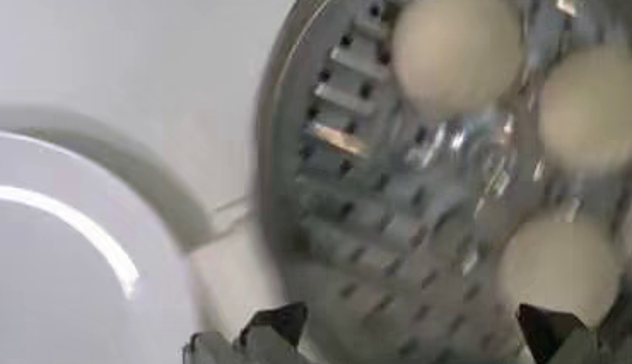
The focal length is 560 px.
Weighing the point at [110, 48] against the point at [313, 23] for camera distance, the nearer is the point at [313, 23].
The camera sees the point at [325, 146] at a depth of 13in.
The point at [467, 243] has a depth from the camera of 13in.
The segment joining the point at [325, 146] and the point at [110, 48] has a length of 9in.
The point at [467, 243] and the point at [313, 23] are 6in apart.
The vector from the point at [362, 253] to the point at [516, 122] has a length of 5in.
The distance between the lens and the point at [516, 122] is 13in.
